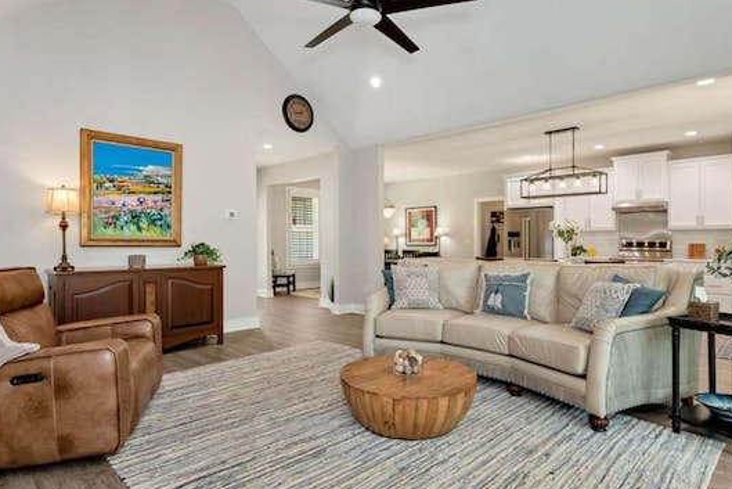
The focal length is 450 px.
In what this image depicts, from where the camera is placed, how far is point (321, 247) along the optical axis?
7928 millimetres

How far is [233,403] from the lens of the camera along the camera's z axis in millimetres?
3165

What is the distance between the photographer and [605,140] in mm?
6869

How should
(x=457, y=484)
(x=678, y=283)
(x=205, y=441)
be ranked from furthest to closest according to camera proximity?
(x=678, y=283)
(x=205, y=441)
(x=457, y=484)

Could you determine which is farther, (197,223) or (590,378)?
(197,223)

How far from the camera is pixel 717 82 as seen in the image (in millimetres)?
4331

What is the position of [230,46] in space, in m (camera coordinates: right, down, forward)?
(-1.68, -2.45, 5.48)

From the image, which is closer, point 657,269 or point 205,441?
point 205,441

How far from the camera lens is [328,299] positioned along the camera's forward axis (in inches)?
295

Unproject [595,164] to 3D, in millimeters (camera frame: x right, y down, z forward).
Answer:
(4191, -1470, 8168)

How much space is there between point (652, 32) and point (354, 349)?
12.7 feet

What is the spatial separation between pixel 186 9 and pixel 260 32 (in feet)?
3.03

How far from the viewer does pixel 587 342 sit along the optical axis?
9.38 ft

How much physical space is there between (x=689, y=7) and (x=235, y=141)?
184 inches

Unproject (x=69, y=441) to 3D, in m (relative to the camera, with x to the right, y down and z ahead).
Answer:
(-1.50, 0.99, 2.26)

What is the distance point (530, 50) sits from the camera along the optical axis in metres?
4.23

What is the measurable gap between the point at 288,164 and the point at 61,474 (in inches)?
267

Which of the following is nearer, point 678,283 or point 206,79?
point 678,283

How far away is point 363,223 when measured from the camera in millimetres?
6864

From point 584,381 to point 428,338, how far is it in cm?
133

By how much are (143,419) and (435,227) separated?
876 centimetres

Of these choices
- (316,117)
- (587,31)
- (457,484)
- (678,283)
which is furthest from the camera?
(316,117)

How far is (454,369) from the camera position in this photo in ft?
9.45
